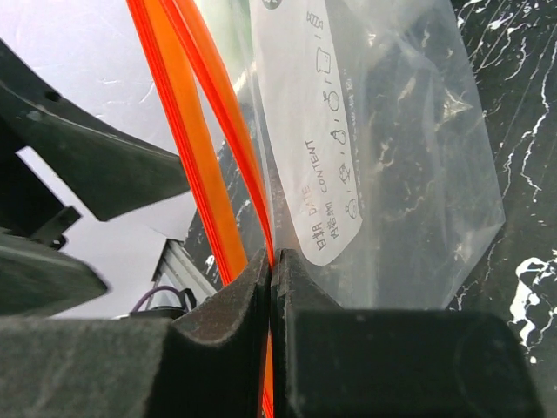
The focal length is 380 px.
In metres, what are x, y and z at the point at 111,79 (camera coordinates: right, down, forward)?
(-0.279, -0.217, 0.644)

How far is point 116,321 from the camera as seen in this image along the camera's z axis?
0.035m

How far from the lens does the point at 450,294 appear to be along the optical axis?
32.7 cm

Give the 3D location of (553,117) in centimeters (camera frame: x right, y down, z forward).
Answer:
(22.1, -7.3, 29.2)

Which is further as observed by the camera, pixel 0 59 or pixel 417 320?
pixel 0 59

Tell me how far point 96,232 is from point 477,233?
0.643m

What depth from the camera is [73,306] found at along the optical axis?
12.7 cm

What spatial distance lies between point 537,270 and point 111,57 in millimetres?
663

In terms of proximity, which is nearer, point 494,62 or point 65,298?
point 65,298

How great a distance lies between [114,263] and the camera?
0.748m

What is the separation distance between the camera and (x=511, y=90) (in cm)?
32.4

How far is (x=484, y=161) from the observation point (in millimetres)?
329

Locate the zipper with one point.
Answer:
(187,148)

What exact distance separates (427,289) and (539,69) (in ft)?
0.699

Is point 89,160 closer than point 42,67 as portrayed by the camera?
Yes

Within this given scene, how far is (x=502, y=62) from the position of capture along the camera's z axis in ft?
1.108

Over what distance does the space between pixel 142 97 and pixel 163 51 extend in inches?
24.30

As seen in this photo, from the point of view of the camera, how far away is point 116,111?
2.174 ft
